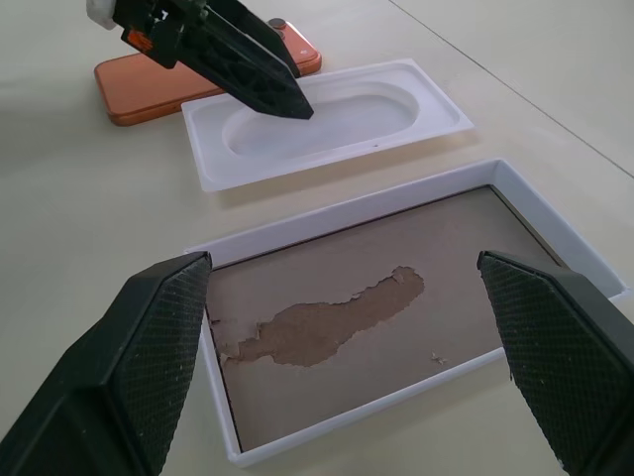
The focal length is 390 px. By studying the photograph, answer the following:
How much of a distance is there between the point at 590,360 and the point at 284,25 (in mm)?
356

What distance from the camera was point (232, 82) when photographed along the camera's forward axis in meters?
0.210

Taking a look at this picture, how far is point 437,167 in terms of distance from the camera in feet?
0.801

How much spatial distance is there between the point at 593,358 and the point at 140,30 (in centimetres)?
21.3

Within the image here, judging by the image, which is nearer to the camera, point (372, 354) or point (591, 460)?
point (591, 460)

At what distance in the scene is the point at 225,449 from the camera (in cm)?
14.7

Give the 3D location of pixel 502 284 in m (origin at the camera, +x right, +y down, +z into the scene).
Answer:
(0.045, 0.011, 0.091)

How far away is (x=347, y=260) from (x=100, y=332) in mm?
149

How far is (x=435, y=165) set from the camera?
24.6cm

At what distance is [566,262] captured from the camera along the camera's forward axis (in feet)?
0.645

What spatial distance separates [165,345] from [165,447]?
19 mm

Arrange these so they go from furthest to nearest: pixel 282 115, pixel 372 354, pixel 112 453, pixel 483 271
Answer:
1. pixel 282 115
2. pixel 372 354
3. pixel 483 271
4. pixel 112 453

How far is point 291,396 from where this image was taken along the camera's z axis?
160 mm

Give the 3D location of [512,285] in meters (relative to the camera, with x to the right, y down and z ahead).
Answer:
(0.045, 0.011, 0.086)

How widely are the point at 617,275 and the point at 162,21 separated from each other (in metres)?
0.250

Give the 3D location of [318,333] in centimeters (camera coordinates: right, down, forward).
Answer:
(0.3, 4.4, 17.8)

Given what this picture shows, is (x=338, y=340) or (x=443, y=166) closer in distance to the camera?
(x=338, y=340)

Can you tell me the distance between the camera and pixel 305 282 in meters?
0.194

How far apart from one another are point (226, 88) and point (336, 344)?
5.74 inches

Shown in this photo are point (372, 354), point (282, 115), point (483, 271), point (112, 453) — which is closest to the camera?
point (112, 453)

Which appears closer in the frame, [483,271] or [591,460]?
[591,460]

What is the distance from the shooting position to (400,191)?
0.219 metres

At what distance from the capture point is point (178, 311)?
0.255 feet
